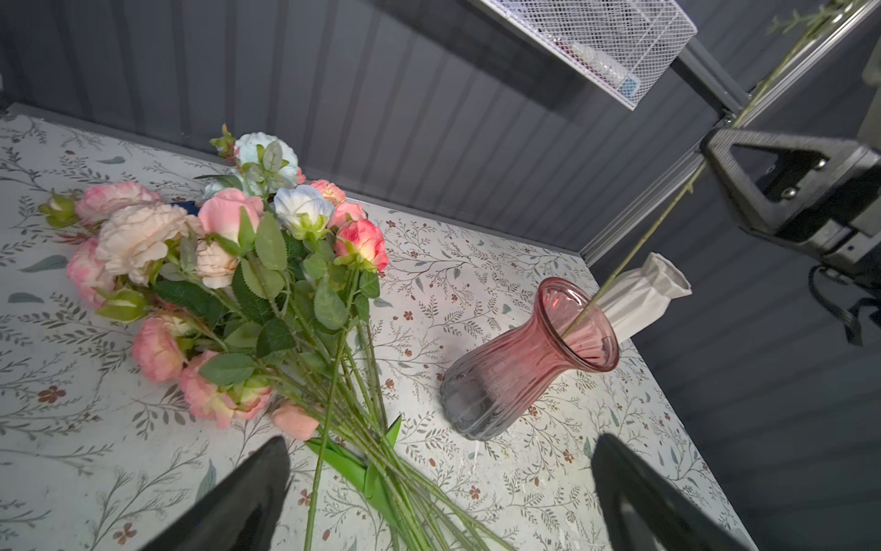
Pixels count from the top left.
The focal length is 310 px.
- Reading the objects left to right like words in a sentence, does the pink vase come before or after the tall coral rose located at x=359, y=247?
= after
- Someone faces the lens and wants the tall coral rose located at x=359, y=247. Starting from the pink vase, which way should they reach, their right or left?
= right
- If the photo were flipped upside down, which of the pink vase or the tall coral rose located at x=359, y=247 would end up nearer the bottom edge?
= the tall coral rose
- A scanner reads this picture one horizontal line at a time, beginning with the top line. Which of the tall coral rose located at x=359, y=247 or the pink vase does it reach first?
= the tall coral rose
